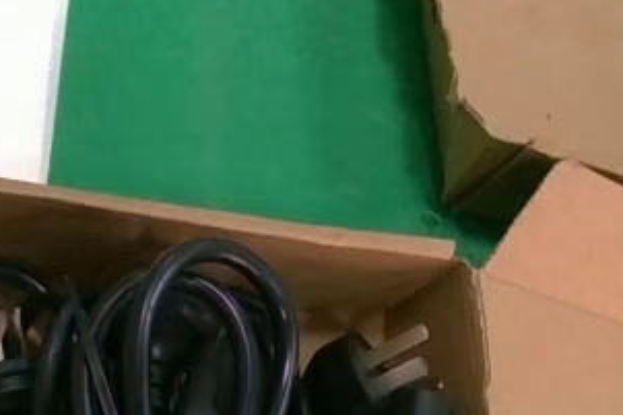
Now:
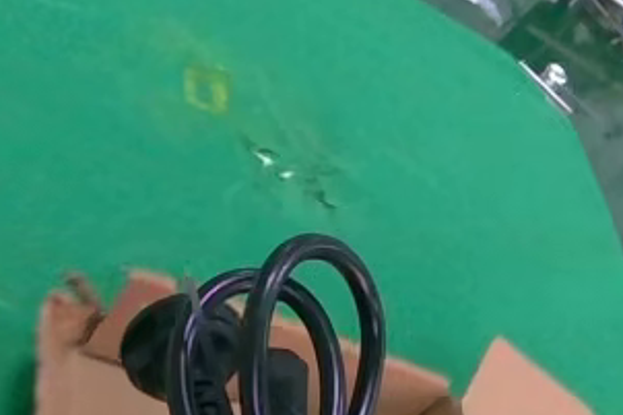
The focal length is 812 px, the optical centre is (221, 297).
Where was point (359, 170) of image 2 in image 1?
out of view
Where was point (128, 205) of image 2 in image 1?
out of view
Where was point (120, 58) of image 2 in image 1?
out of view
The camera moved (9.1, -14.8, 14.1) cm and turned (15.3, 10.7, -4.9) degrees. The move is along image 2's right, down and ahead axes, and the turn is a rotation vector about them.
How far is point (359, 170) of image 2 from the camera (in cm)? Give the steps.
Match in image 1: out of view, so can't triangulate
Estimated depth ≈ 57.3 cm
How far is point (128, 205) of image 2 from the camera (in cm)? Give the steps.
Match in image 1: out of view, so can't triangulate
Estimated depth ≈ 43.2 cm
